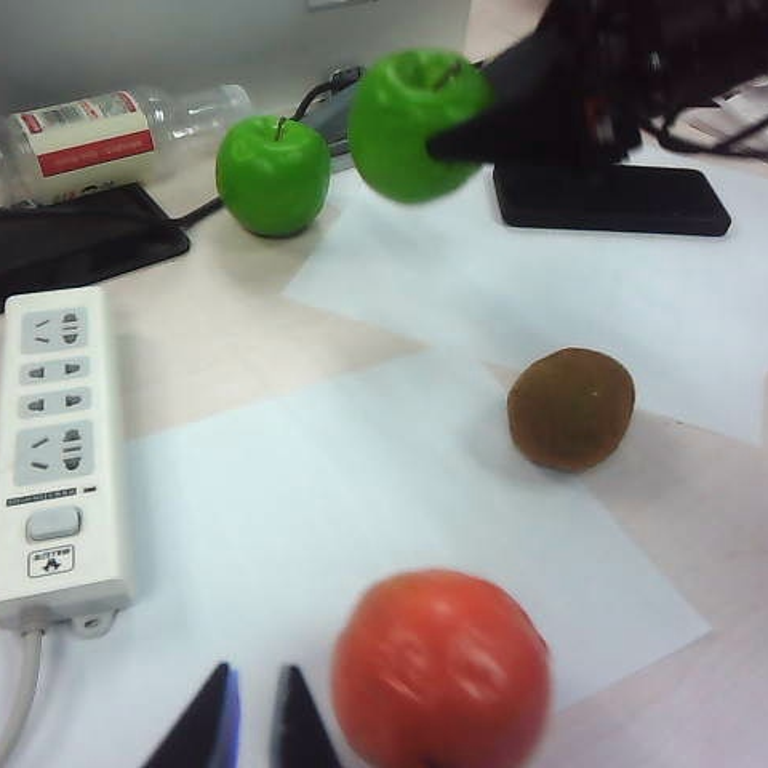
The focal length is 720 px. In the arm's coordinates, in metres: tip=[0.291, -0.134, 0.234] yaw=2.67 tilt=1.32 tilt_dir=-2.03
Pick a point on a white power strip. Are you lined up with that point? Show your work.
White power strip: at (56, 456)
Spot straight below the gripper: below the picture
Offset right in the picture ≈ -0.124 m
Offset up in the picture ≈ 0.180 m
Picture right, in the arm's axes = (cos(yaw), sin(yaw)) = (cos(2.67), sin(2.67)) = (-0.891, 0.454)
Picture up, in the arm's axes = (-sin(yaw), cos(yaw)) = (-0.454, -0.891)
Move = offset right × picture right + offset up × picture up = -0.124 × (-0.891, 0.454) + 0.180 × (-0.454, -0.891) = (0.029, -0.217) m
Goal = tip + move = (0.291, -0.134) + (0.029, -0.217) = (0.320, -0.351) m
Length of the move = √(0.029² + (-0.217)²) = 0.219 m
Lined up (within 0.02 m)? 0.219 ≥ 0.02, so no
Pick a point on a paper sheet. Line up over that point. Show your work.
Paper sheet: at (332, 482)
Spot straight below the gripper: below the picture
Offset right in the picture ≈ 0.002 m
Offset up in the picture ≈ 0.198 m
Picture right, in the arm's axes = (cos(yaw), sin(yaw)) = (cos(2.67), sin(2.67)) = (-0.891, 0.454)
Picture up, in the arm's axes = (-sin(yaw), cos(yaw)) = (-0.454, -0.891)
Move = offset right × picture right + offset up × picture up = 0.002 × (-0.891, 0.454) + 0.198 × (-0.454, -0.891) = (-0.092, -0.176) m
Goal = tip + move = (0.291, -0.134) + (-0.092, -0.176) = (0.199, -0.310) m
Length of the move = √((-0.092)² + (-0.176)²) = 0.199 m
Lined up before the move (within 0.02 m)? 0.199 ≥ 0.02, so no
